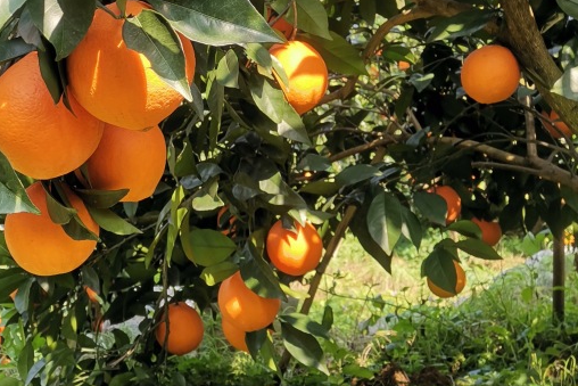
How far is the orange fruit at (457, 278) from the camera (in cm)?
179.0
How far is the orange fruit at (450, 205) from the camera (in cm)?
186.0
